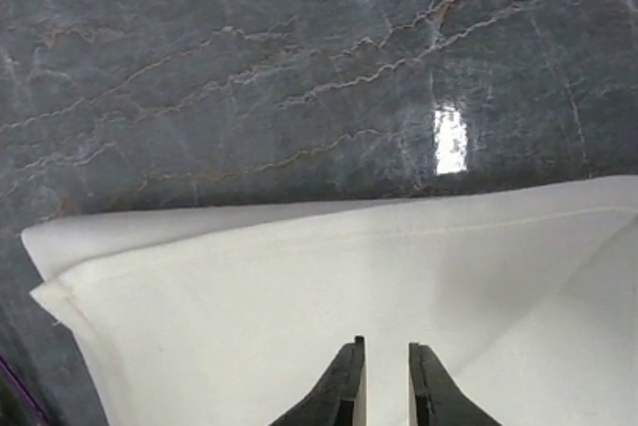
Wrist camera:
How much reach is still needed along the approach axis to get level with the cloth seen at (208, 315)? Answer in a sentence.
The cloth lies ahead of the gripper tips, along the gripper axis, by 2.5 inches.
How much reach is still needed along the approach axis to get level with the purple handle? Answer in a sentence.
The purple handle lies ahead of the gripper tips, along the gripper axis, by 2.9 inches.
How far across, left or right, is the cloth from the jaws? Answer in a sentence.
Lining my fingers up with the cloth takes a sideways move of 2.8 inches to the left.
